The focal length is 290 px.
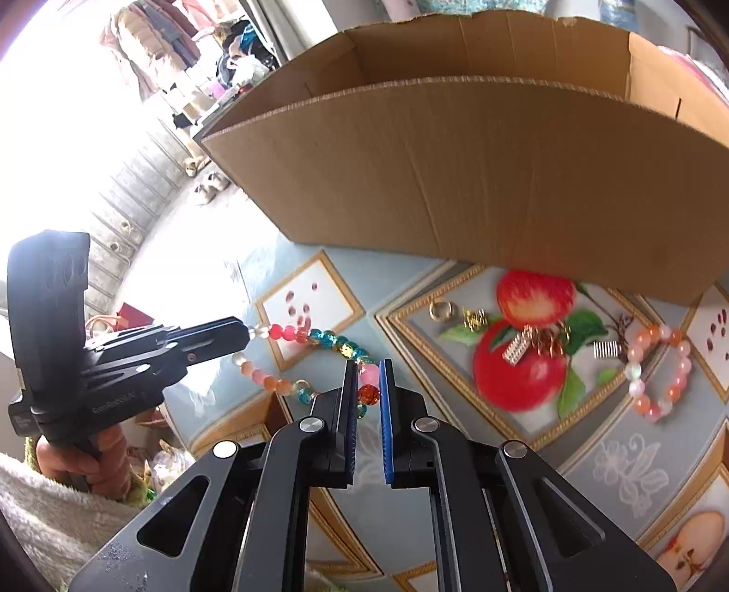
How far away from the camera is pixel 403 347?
6.58 inches

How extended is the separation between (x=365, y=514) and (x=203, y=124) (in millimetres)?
1495

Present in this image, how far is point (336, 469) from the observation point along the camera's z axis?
0.220 feet

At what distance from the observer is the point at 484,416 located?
0.436 feet

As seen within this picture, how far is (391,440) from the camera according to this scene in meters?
0.08

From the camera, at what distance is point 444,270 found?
0.593 ft

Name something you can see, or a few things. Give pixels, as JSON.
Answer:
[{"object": "large open cardboard box", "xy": [481, 172]}, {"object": "small gold ring", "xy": [442, 311]}]

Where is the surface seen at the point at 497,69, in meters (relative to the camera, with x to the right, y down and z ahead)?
(0.123, -0.213, 0.181)

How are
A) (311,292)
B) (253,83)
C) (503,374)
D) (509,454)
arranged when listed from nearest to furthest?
(509,454) < (503,374) < (311,292) < (253,83)

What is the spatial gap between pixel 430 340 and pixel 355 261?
8.4 centimetres

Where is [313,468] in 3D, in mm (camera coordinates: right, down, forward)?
(-14, 48, 67)

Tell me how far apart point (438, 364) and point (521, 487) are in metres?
0.11

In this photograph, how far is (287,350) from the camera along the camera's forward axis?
0.19 m

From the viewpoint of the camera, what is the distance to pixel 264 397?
17.2 cm

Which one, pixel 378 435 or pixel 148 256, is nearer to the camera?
pixel 378 435

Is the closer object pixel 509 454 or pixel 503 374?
pixel 509 454

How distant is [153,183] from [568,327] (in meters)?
2.51

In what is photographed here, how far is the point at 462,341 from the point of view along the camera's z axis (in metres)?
0.16
